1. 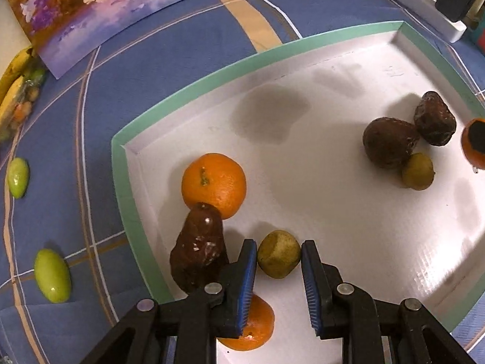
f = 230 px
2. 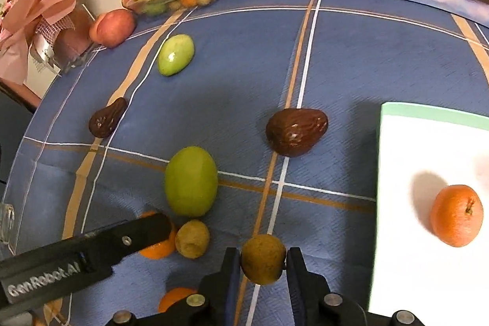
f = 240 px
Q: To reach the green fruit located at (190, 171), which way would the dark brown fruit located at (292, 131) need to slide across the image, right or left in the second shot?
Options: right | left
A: left
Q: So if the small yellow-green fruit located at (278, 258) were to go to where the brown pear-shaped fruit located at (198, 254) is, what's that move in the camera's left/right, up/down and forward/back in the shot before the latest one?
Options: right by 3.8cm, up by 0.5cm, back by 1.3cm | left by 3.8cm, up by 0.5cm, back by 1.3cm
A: left by 3.8cm, up by 0.5cm, back by 1.3cm
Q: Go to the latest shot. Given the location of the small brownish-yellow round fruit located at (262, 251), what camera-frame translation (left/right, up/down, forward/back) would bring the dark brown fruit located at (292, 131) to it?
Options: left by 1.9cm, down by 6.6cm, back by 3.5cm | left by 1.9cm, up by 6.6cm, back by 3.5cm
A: left by 1.9cm, down by 6.6cm, back by 3.5cm
